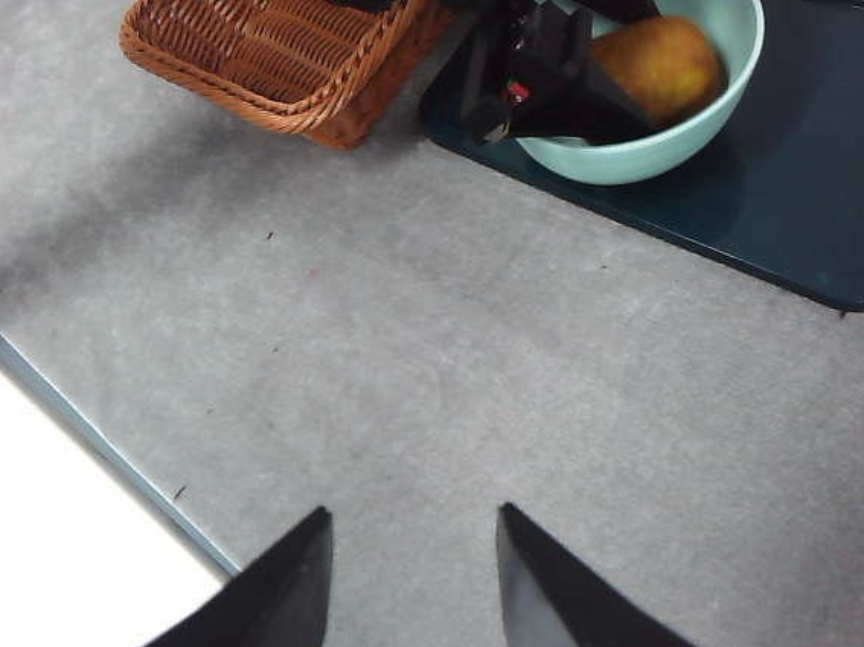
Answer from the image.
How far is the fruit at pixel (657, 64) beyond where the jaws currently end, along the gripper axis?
23.4 centimetres.

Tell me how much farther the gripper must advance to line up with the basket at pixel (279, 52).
40.1 centimetres.

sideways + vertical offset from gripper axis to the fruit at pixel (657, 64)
11.0 centimetres to the right; 8.5 centimetres up.

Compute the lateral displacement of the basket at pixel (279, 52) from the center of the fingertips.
8.8 centimetres to the left.

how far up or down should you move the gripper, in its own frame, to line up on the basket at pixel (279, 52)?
9.9 centimetres up.

